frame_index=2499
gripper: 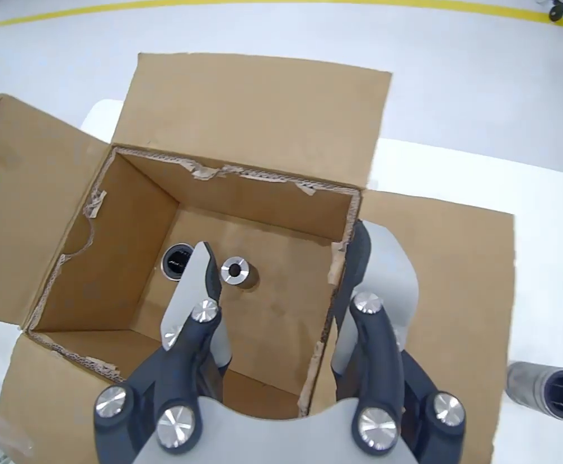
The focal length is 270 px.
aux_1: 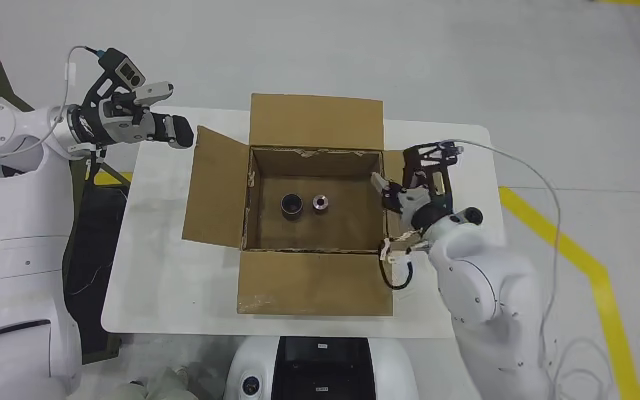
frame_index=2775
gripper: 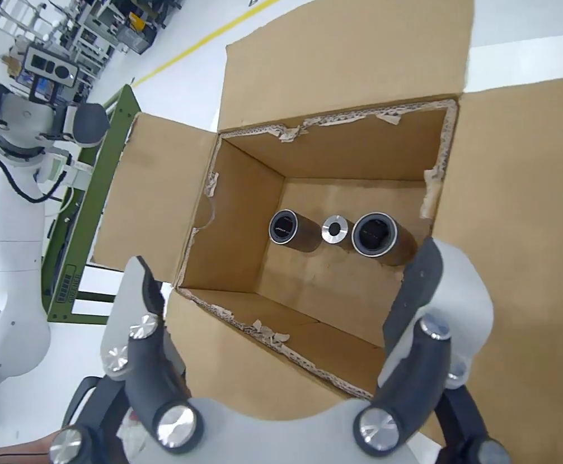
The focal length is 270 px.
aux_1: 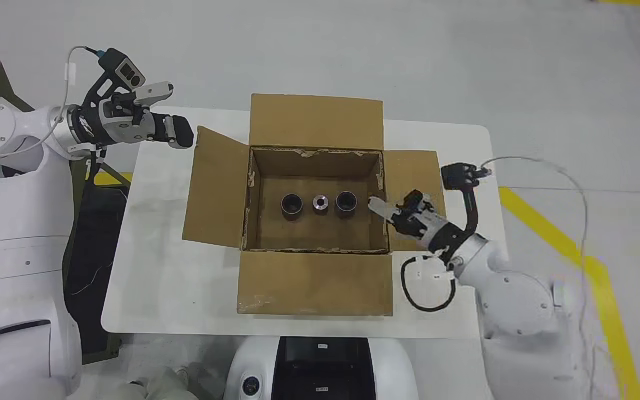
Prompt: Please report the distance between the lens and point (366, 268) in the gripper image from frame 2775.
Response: 35.5 cm.

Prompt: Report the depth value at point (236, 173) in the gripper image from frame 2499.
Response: 28.0 cm.

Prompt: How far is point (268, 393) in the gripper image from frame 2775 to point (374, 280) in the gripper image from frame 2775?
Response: 19.5 cm.

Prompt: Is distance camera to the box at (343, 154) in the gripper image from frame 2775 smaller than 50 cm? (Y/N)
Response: Y.

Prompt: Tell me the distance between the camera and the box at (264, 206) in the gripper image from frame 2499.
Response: 34.6 cm.

